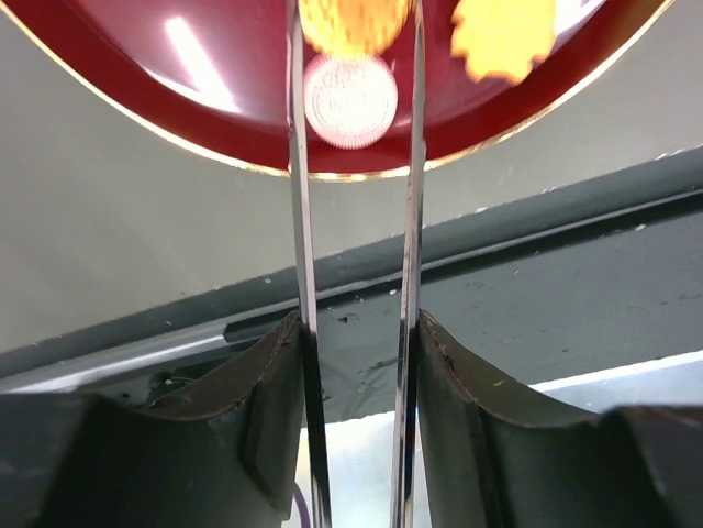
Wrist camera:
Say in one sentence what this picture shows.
A two-fingered gripper is held over a red, gold-rimmed dish with pink and orange cookie-like items on it.

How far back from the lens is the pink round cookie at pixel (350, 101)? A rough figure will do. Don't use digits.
eight inches

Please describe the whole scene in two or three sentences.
A gripper with two long, thin metal fingers reaches up from the bottom of the view towards a shiny red dish with a gold rim. On the dish are a round pale pink item and two orange-yellow items, one of them with a jagged edge. The dish rests on a grey surface, with a darker grey, scuffed edge below it.

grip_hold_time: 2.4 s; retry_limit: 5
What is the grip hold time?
2.4 s

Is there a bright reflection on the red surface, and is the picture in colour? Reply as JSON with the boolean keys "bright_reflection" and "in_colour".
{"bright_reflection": true, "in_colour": true}

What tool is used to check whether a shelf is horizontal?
A spirit level

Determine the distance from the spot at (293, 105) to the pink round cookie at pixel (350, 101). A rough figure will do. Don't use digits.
one inch

